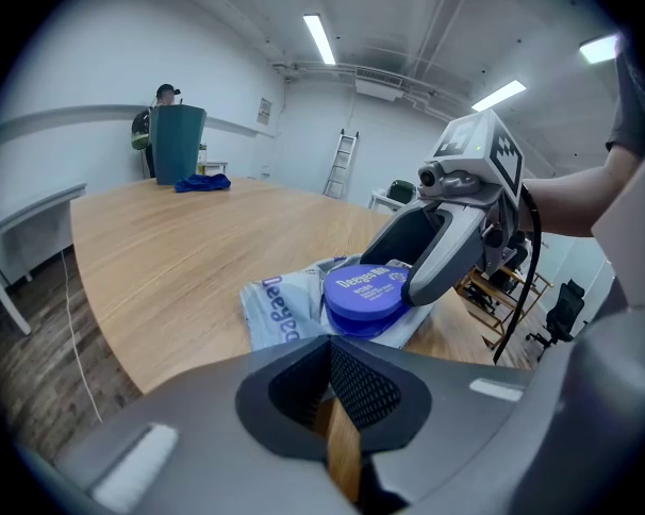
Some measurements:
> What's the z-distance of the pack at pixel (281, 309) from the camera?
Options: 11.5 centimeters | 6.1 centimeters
11.5 centimeters
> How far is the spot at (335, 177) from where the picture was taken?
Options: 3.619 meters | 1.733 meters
3.619 meters
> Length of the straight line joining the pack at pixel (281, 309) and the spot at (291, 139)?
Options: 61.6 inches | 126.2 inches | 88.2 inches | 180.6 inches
180.6 inches
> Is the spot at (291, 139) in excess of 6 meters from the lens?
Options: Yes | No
No
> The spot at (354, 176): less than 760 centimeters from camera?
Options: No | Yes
Yes
